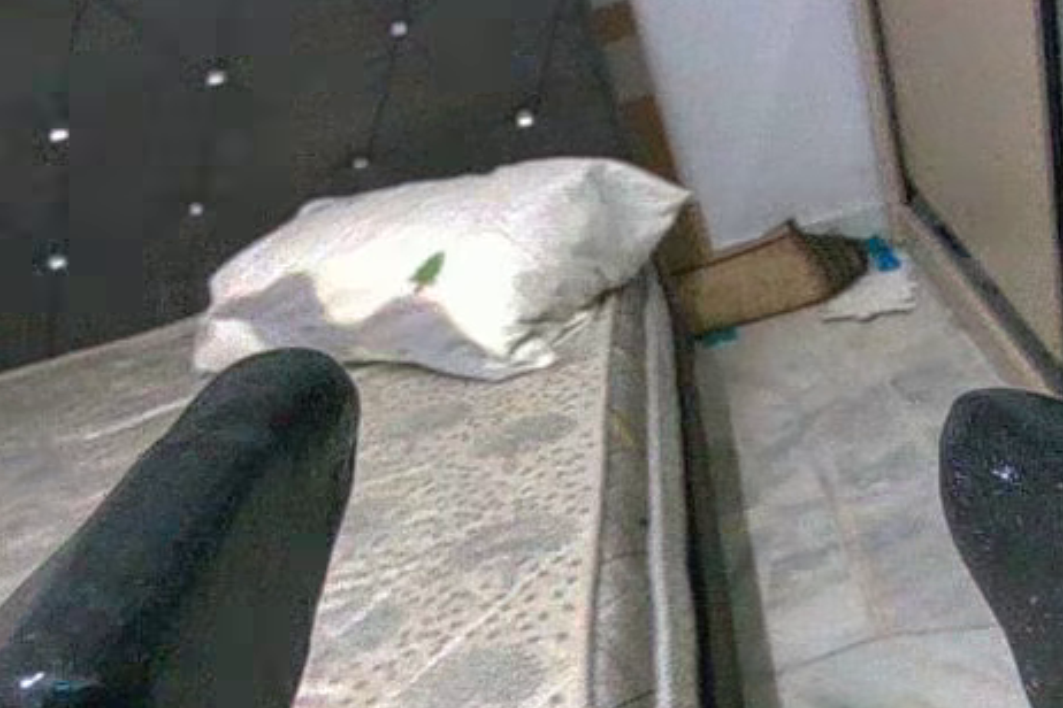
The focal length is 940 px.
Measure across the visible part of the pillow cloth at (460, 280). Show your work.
Actual span ≈ 63.0 cm
Opposite edges: (202, 328), (654, 244)
Span in pixels = √((654 - 202)² + (328 - 244)²) = 460 px
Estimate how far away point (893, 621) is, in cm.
108.9
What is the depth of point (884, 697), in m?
1.008
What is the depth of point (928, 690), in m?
0.996
